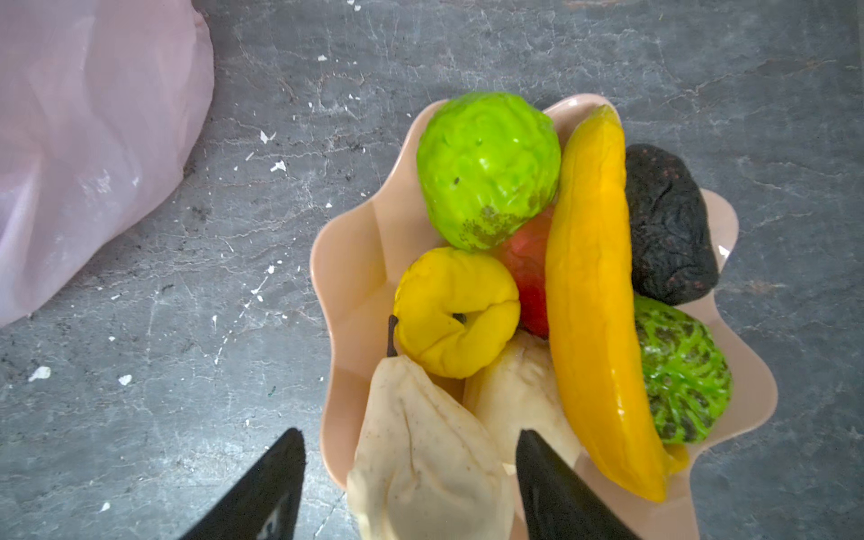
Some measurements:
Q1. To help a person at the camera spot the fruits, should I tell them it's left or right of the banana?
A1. left

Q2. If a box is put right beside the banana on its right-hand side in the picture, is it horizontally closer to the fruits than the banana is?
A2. no

